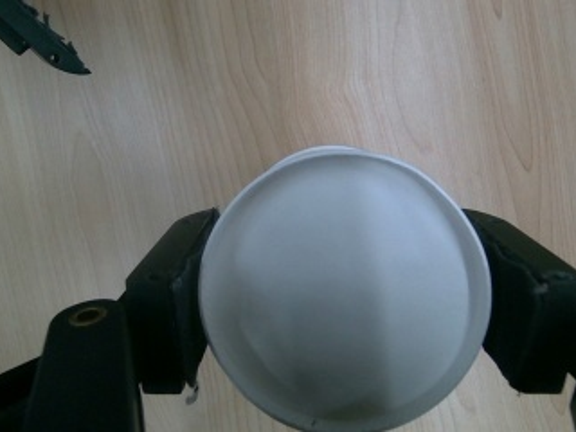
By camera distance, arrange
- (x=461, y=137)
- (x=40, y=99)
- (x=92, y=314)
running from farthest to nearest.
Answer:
(x=40, y=99), (x=461, y=137), (x=92, y=314)

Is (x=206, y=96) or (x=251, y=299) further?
(x=206, y=96)

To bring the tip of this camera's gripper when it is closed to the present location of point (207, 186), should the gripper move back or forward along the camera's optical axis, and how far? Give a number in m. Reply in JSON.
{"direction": "forward", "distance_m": 0.149}

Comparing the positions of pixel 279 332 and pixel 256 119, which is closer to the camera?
pixel 279 332

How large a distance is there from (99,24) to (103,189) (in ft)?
0.36

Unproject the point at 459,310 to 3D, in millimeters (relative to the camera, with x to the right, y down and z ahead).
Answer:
(32, 18, 72)

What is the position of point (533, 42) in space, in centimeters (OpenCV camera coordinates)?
(15.5, -10.9, 23.8)

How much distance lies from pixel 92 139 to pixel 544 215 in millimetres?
300

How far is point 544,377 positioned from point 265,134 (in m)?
0.21

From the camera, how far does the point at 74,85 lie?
0.27 meters

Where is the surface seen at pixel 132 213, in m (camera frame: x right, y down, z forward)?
(-0.104, -0.002, 0.267)

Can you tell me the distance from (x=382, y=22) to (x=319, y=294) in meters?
0.23

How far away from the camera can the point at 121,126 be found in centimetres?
26.4

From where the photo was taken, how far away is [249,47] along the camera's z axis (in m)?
0.25

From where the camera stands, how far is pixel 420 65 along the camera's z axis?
0.24 meters

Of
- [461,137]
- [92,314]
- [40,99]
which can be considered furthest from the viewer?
[40,99]

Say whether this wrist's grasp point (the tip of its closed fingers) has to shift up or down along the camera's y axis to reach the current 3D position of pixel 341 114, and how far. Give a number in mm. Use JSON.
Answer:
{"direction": "up", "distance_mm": 72}

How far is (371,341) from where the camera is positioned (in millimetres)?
74

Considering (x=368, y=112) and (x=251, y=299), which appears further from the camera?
(x=368, y=112)

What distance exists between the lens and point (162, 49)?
0.26 meters

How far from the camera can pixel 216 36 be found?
254mm

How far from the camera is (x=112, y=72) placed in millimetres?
262

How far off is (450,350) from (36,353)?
30.0 cm

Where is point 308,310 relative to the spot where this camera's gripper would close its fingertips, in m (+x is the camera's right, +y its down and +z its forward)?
(-0.010, 0.012, -0.037)

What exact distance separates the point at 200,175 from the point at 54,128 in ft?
0.34

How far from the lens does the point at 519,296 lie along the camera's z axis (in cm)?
6.9

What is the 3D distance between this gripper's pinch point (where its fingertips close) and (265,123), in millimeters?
161
